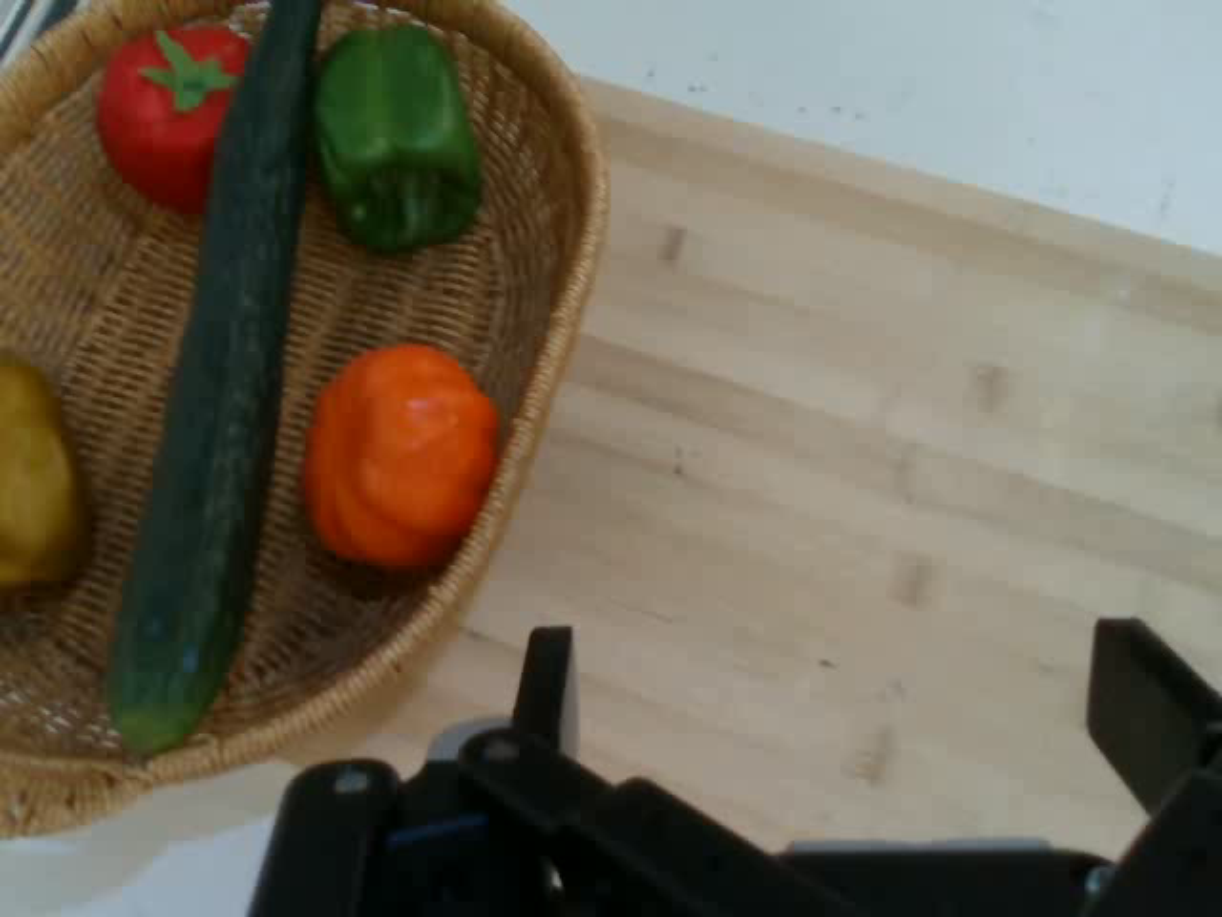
The orange pepper located at (x=398, y=453) is approximately 7 cm in width.
Of the cucumber and the wooden cutting board, the one in front from the camera's view is the cucumber.
Measured from the camera, the tomato is 47 cm away.
